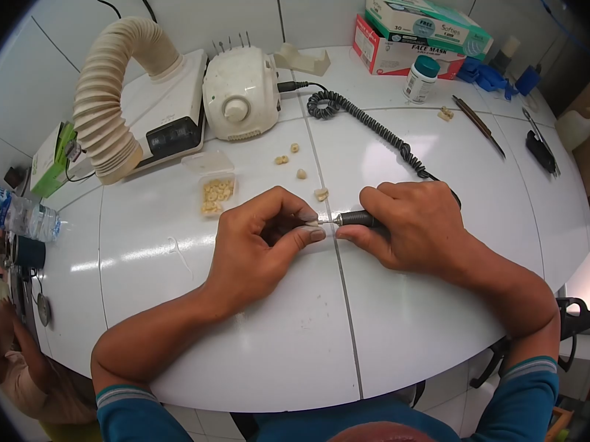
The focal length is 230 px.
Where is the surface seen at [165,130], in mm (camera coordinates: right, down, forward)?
(-175, -123, 252)

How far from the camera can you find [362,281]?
0.251m

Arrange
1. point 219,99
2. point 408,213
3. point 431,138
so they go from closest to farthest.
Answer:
point 408,213 < point 219,99 < point 431,138

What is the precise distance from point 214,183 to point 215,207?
33 mm

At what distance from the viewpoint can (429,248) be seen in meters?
0.193

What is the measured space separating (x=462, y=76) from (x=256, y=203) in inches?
19.52

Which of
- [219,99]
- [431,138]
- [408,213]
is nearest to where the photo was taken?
[408,213]

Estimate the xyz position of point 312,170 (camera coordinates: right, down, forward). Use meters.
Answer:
(0.023, -0.066, 0.290)

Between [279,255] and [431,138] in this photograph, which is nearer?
[279,255]

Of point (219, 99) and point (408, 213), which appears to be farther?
point (219, 99)

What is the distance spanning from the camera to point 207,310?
0.661 feet

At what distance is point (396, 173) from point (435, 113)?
153 mm

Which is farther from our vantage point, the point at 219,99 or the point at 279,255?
the point at 219,99

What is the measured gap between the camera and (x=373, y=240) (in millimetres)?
221

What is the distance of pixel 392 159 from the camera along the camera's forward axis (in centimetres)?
28.8

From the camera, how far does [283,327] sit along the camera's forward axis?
0.245 metres

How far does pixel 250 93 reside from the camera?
252mm

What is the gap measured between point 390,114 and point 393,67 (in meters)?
0.107

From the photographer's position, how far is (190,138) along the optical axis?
0.263 m

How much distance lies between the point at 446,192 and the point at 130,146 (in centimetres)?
33.4

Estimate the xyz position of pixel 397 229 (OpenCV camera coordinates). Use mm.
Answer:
(96, 7, 198)

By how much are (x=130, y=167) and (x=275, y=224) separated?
17.9 centimetres

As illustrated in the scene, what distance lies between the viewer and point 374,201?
0.217 meters
